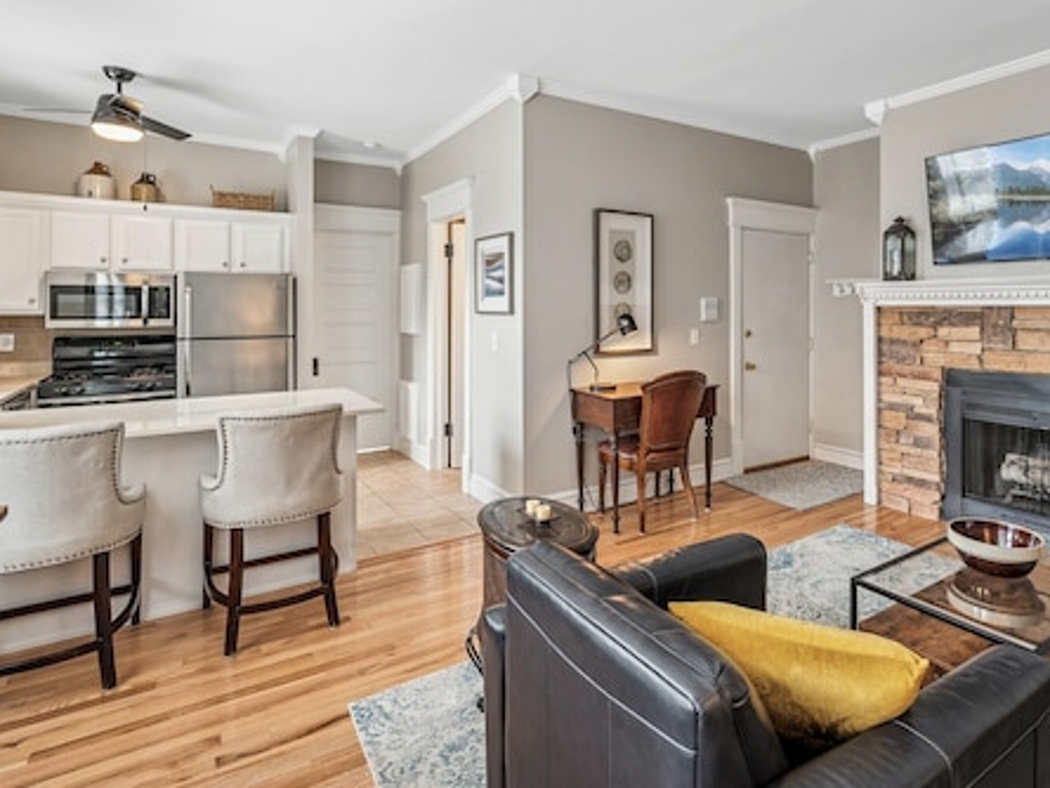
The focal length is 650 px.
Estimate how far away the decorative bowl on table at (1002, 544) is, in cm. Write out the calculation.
Endpoints: (945, 536), (1043, 553)
Real size ≈ 33.0 cm
Size in pixels = √((1043 − 945)² + (553 − 536)²) = 99 px
Depth = focal length × real size ÷ size in pixels = 650 × 33.0 ÷ 99 = 216.7 cm
